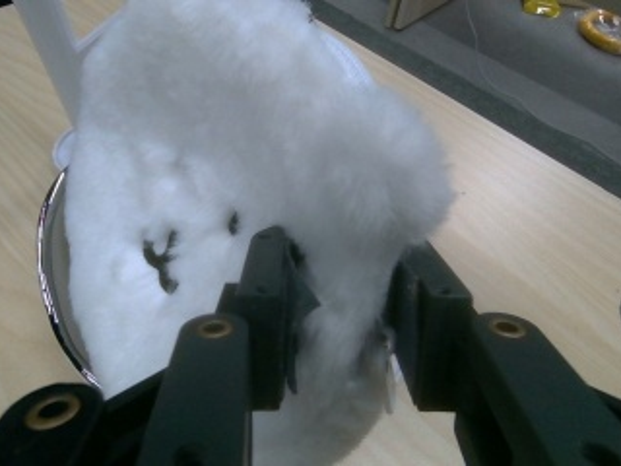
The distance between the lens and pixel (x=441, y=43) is 62.3 inches.
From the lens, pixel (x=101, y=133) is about 5.0 inches away.
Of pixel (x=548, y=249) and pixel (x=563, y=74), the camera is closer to pixel (x=548, y=249).
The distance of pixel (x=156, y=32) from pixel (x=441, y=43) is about 66.8 inches.
